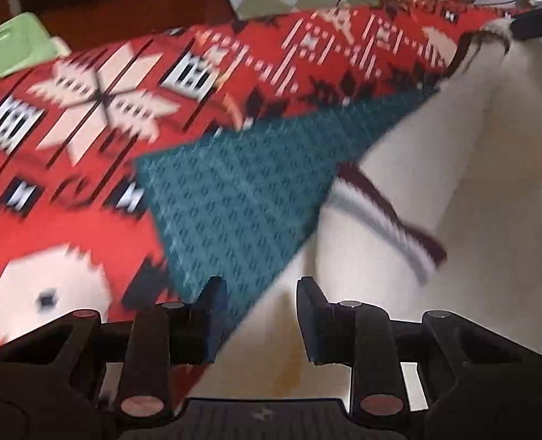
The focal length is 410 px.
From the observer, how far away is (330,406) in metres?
0.063

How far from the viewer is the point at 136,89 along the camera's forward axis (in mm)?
247

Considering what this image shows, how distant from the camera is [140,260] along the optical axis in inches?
8.34

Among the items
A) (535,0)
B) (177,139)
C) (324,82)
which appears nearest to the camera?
(177,139)

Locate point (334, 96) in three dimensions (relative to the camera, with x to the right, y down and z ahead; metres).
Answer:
(0.046, -0.089, 0.285)

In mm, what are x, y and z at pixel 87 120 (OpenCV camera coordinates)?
(-114, -61, 231)

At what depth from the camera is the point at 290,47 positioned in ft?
0.962

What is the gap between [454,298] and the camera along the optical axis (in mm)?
242

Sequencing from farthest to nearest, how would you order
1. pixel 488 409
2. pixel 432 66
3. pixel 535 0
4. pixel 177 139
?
pixel 535 0 → pixel 432 66 → pixel 177 139 → pixel 488 409

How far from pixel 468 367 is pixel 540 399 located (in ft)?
0.056

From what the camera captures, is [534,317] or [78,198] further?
[534,317]

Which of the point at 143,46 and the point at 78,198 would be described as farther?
the point at 143,46

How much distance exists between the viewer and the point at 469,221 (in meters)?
0.268

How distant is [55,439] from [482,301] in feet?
0.879

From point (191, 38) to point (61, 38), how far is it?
743 millimetres

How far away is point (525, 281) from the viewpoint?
0.881 feet

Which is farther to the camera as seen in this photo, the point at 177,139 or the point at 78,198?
the point at 177,139

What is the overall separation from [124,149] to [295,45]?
0.509 feet

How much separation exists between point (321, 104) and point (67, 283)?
202 mm

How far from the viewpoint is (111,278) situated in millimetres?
204

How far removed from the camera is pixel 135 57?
253 millimetres

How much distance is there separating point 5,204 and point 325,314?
19.3 centimetres

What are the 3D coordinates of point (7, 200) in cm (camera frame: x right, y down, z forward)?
(-15.1, -0.9, 20.0)
